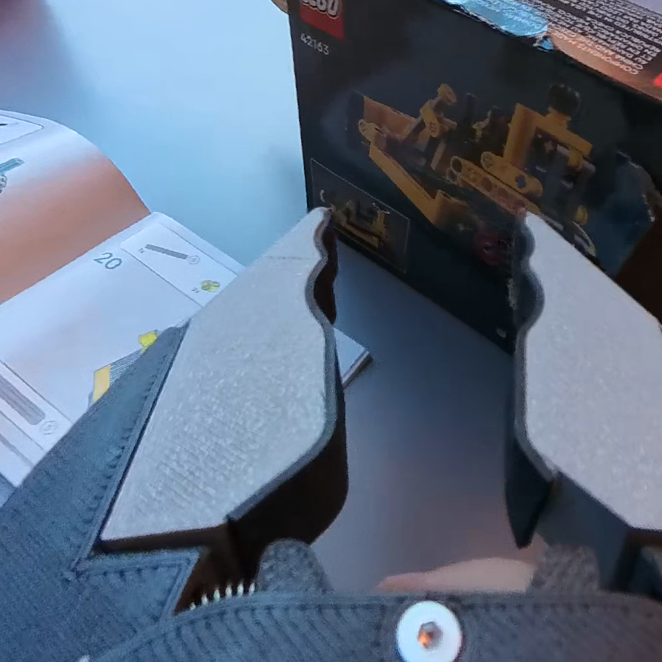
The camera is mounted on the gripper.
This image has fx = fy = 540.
Who's closer to the camera, the spot at 458,195 or the spot at 660,497?
Answer: The spot at 660,497.
What depth does the camera see the spot at 523,648 at? Roughly is fine.
Answer: 0.05 m.
closer to camera: the spot at 474,414 or the spot at 258,420?
Answer: The spot at 258,420.
Is the spot at 455,147 farther from the camera than the spot at 550,19? Return a boolean.
Answer: True
Next, the distance between the spot at 660,497 and the spot at 523,648. Roughly is fine.
Answer: 0.03 m.
